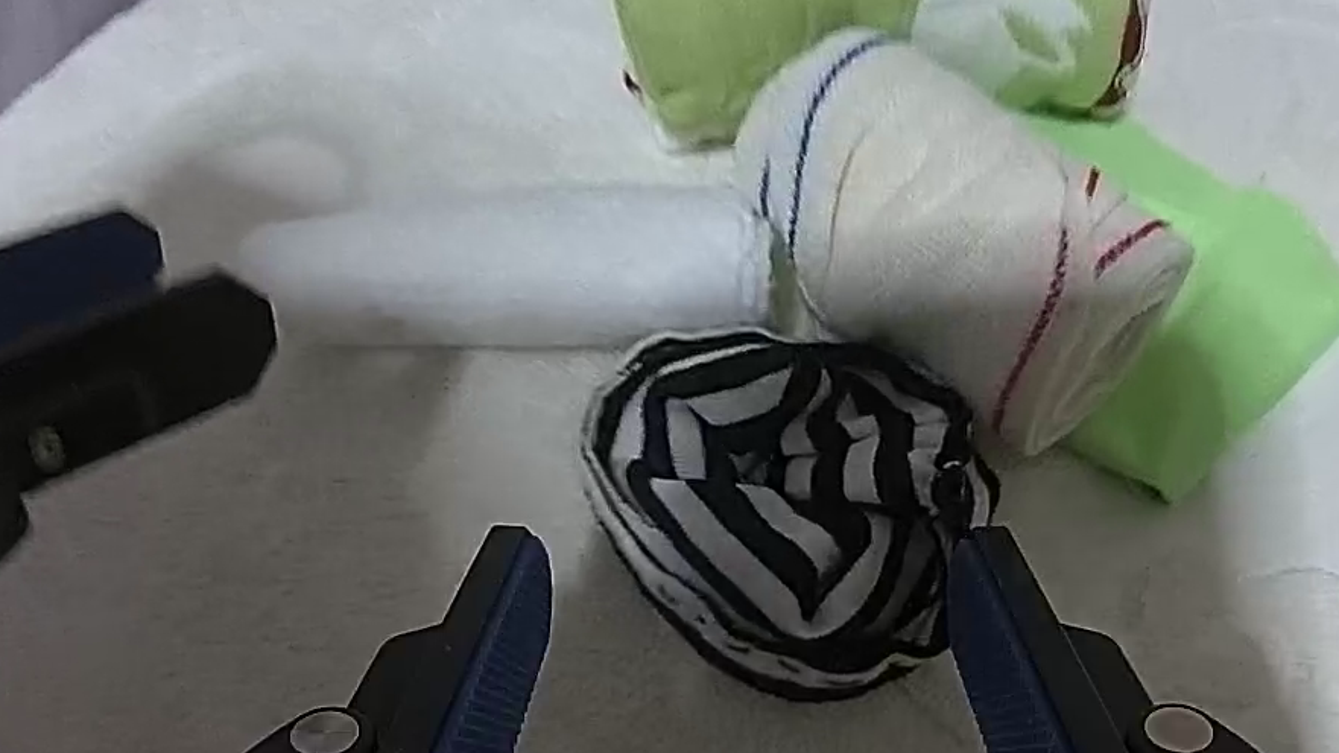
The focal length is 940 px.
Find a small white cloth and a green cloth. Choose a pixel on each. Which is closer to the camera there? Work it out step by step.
Small white cloth: pixel (936, 231), depth: about 13.5 cm
Green cloth: pixel (1029, 5), depth: about 17.6 cm
Comparison: 13.5 < 17.6
Closer to the camera: small white cloth
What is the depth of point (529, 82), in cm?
23.4
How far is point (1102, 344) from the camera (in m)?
0.129
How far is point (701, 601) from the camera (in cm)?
13.5
